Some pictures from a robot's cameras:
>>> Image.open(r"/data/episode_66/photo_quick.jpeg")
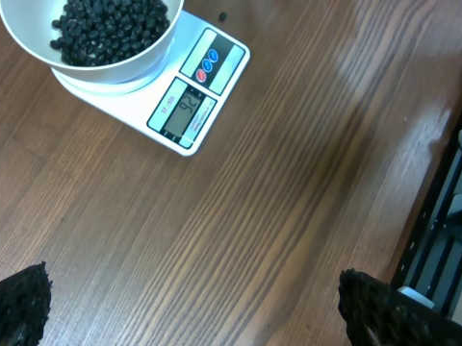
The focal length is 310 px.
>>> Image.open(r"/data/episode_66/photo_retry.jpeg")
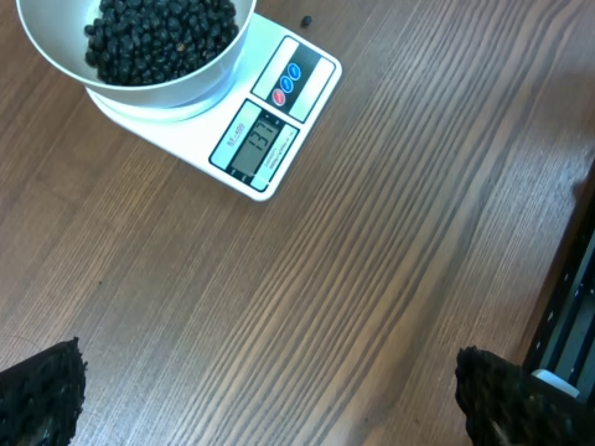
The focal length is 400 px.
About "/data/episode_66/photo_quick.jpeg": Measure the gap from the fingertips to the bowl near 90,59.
30.2 cm
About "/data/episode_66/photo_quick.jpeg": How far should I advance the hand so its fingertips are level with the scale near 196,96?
28.2 cm
